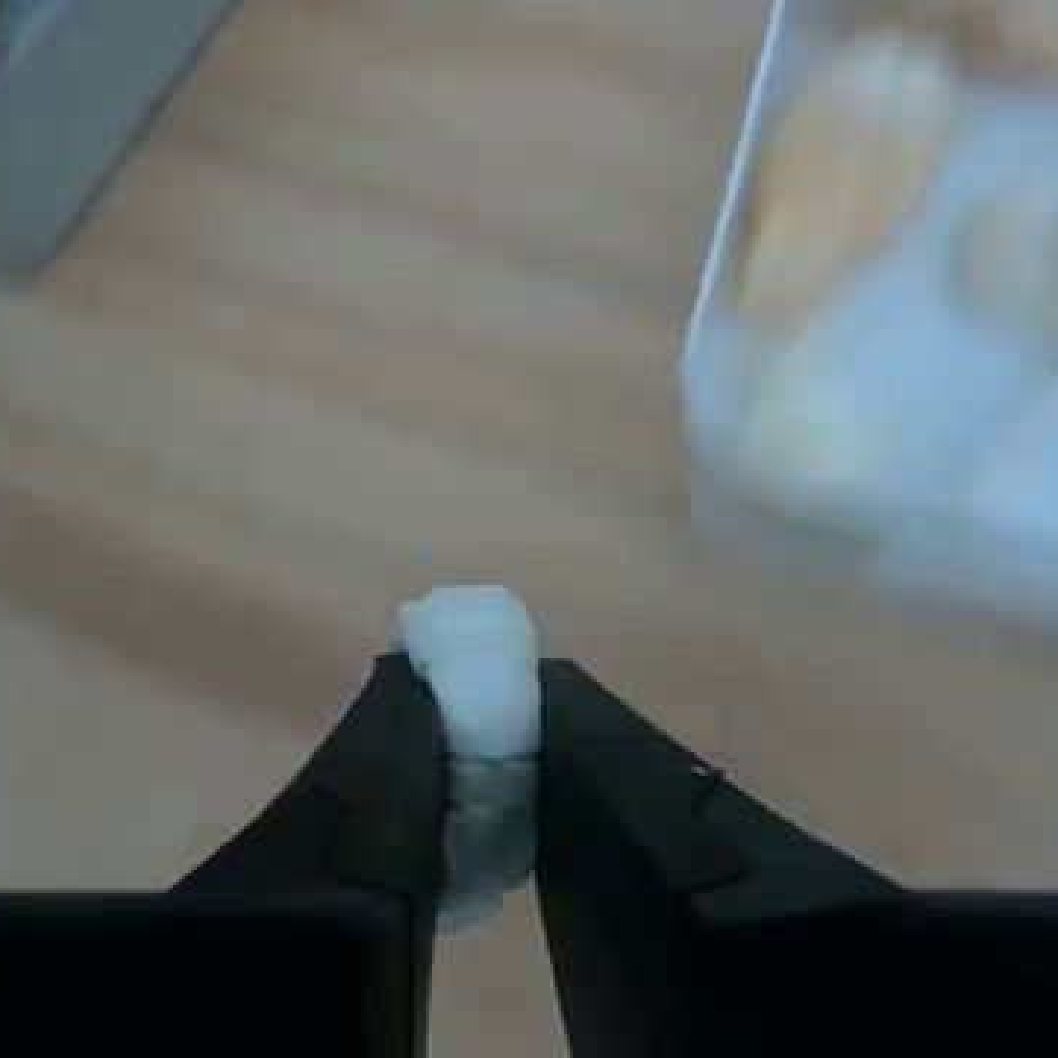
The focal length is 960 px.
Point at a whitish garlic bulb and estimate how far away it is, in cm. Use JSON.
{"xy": [859, 136], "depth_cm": 24.3}
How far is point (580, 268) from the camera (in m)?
0.26
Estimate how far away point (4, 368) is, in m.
0.28
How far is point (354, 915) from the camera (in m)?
0.04
